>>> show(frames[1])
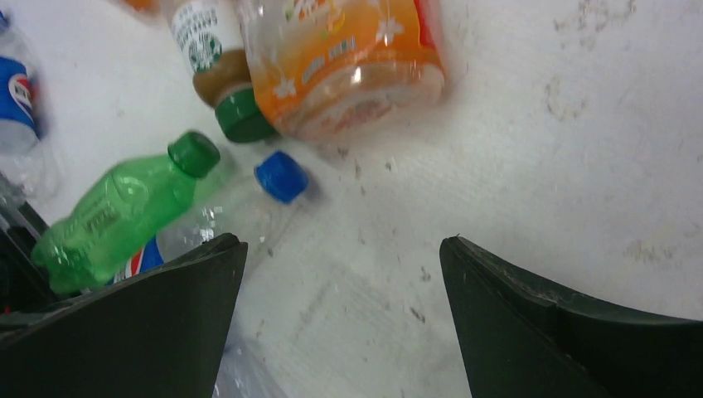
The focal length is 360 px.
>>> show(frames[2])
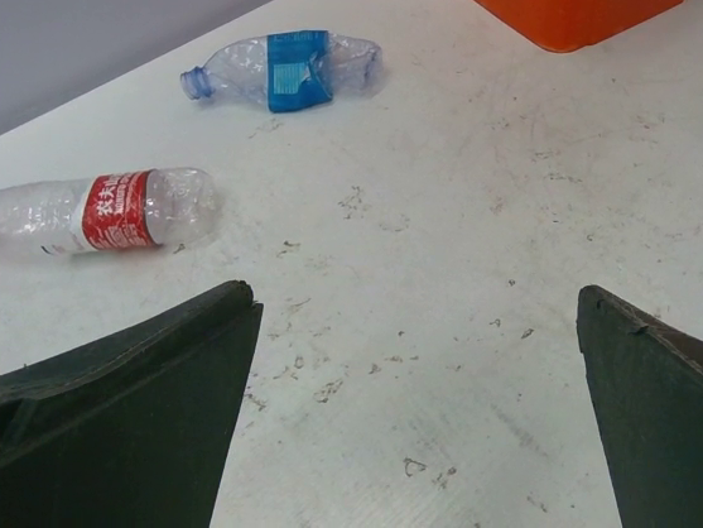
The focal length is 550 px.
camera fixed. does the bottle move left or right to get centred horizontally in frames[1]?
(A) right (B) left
A
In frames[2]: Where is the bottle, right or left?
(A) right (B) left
B
